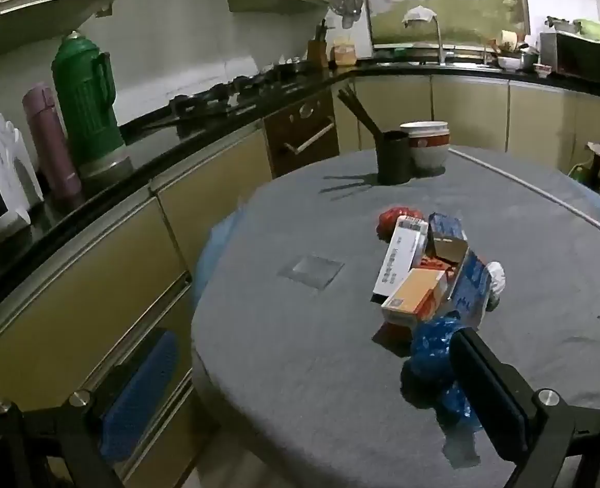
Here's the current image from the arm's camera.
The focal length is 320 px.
distance from the spot at pixel 517,57 to the spot at pixel 356,89? In metres, please. Tell me briefly.
Answer:
Around 1.039 meters.
How far is the spot at pixel 517,57 from me, looking through this camera? In metres, please. Tell me briefly.
Answer:
About 1.293 meters.
Quick one: depth of the spot at pixel 323,344? In metres, please. Tell me briefly.
Answer:
Maybe 0.355 meters.
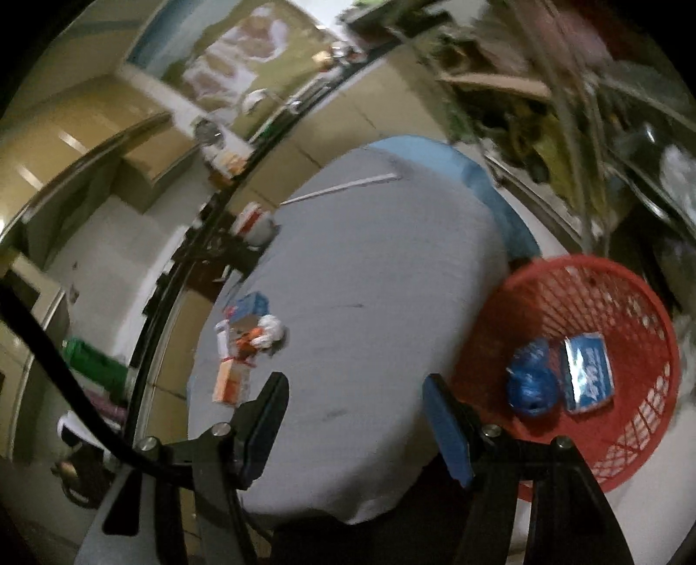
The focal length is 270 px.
distance from the spot at pixel 147,148 to the spot at pixel 489,205? In metres, please. Tell me briefly.
Answer:
Around 2.093 meters.
How far is the spot at pixel 223,348 from me, looking through this camera? In metres, please. Tell me briefly.
Answer:
About 0.471 meters.
Quick one: depth of the spot at pixel 200,383? In metres, please. Tell me briefly.
Answer:
Maybe 0.606 meters.
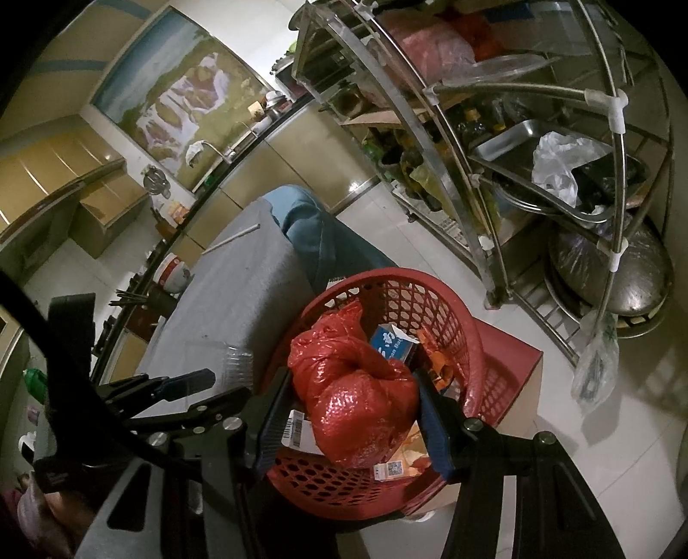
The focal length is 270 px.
distance from the spot at pixel 352,486 to the spot at pixel 221,192? In metres, please. Tell me briefly.
Answer:
Around 1.770 meters.
How far is the spot at pixel 429,191 from me, looking through this camera? In metres, please. Tell me briefly.
Answer:
About 0.613 meters.
Quick one: depth of the spot at pixel 352,486? In metres, please. Tell me briefly.
Answer:
Maybe 0.217 meters.
